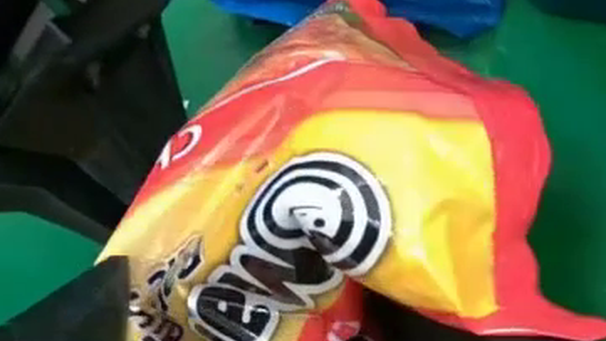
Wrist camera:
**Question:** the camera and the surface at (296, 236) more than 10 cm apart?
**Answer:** No

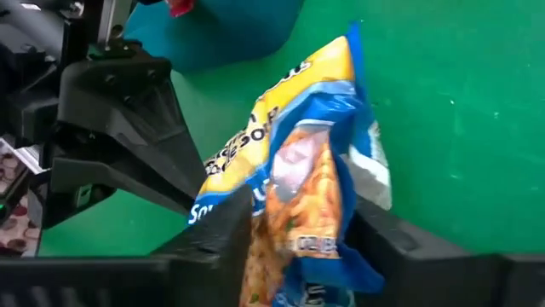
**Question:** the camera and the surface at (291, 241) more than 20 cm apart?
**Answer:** No

